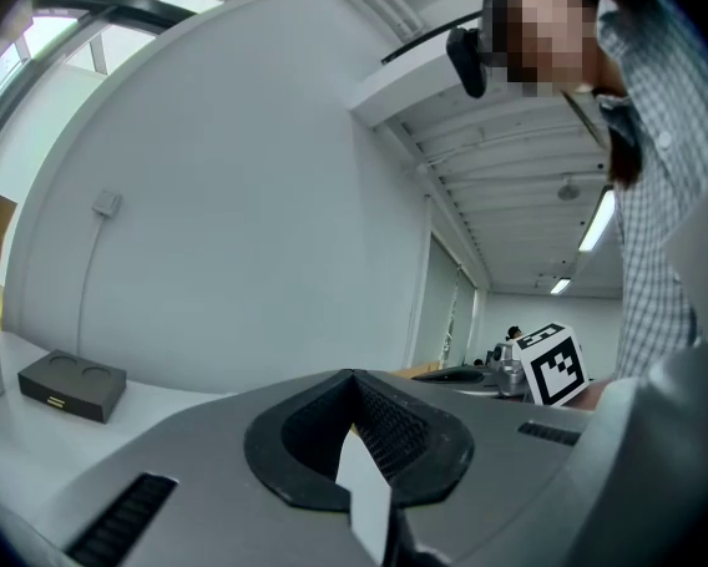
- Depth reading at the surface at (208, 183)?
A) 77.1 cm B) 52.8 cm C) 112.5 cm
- B
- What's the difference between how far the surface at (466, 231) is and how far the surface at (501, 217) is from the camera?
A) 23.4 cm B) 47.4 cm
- B
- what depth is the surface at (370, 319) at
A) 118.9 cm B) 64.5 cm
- A
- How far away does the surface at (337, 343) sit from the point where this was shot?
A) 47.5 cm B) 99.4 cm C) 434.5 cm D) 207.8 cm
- B
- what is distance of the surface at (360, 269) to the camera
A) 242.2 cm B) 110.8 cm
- B
